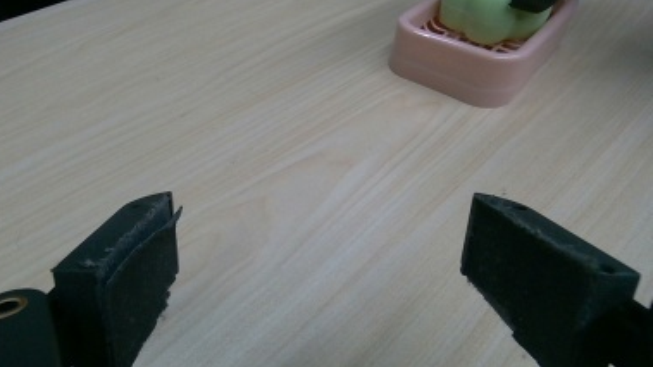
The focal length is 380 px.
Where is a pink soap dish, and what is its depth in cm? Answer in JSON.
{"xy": [471, 71], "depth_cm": 22.8}
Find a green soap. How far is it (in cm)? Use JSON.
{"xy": [479, 14], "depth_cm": 23.6}
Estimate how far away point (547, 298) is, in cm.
7.2
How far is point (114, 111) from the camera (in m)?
0.253
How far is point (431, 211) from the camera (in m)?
0.188
